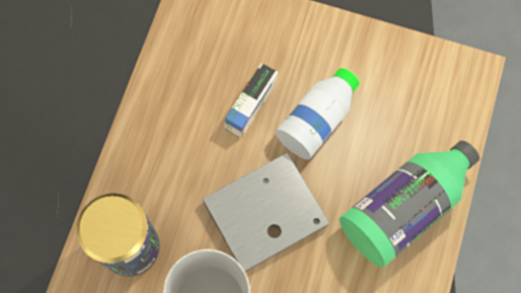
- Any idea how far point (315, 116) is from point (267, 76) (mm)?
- 73 millimeters
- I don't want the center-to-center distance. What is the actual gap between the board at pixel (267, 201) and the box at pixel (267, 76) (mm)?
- 44 millimeters
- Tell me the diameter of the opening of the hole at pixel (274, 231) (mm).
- 16 millimeters
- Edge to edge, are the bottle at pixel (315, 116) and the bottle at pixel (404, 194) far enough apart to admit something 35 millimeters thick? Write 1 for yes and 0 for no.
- 1
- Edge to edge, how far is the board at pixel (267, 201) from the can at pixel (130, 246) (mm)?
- 61 millimeters
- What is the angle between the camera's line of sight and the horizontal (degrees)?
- 72°
